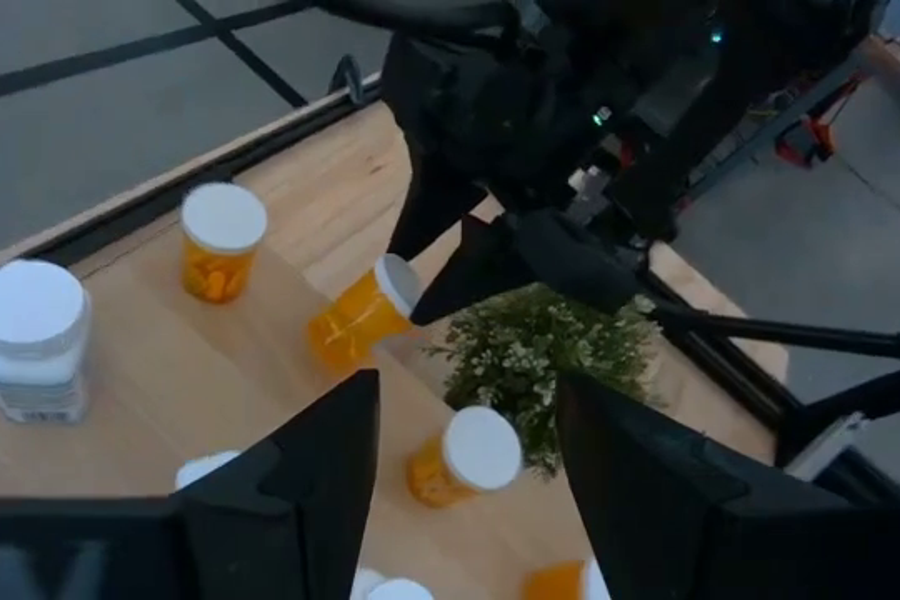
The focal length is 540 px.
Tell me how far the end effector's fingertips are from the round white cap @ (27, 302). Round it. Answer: Distance is 8 inches.
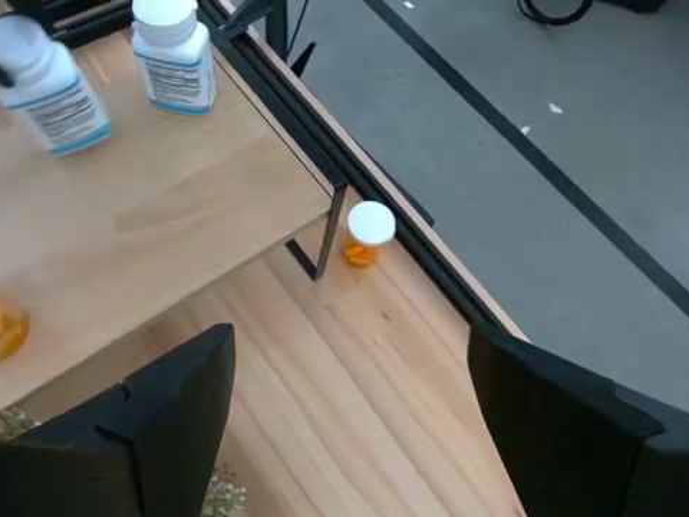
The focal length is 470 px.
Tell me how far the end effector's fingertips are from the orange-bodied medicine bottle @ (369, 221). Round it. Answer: Distance is 13 inches.
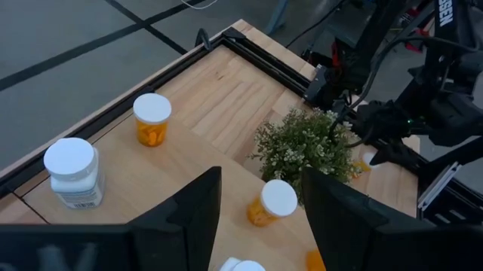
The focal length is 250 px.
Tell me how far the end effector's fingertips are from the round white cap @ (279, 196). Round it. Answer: Distance is 8 inches.
